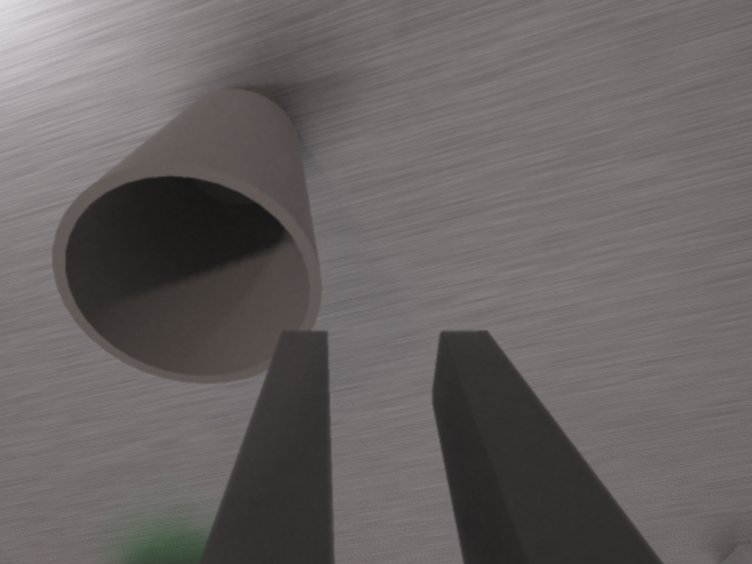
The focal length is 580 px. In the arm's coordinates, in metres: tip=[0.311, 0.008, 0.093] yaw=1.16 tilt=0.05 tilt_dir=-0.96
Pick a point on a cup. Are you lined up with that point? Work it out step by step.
Cup: pixel (197, 245)
Spot straight below the gripper: (357, 98)
Error right in the picture ≈ -0.055 m
Error up in the picture ≈ -0.040 m
Picture right, in the arm's axes = (cos(yaw), sin(yaw)) = (cos(1.16), sin(1.16)) = (0.399, 0.917)
Picture up, in the arm's axes = (-sin(yaw), cos(yaw)) = (-0.917, 0.399)
Move = error right × picture right + error up × picture up = -0.055 × (0.399, 0.917) + (-0.040) × (-0.917, 0.399) = (0.015, -0.066) m
New position = tip + move = (0.311, 0.008) + (0.015, -0.066) = (0.326, -0.058) m
Length of the move = √(0.015² + (-0.066)²) = 0.068 m
Lined up (within 0.02 m)? 0.068 ≥ 0.02, so no
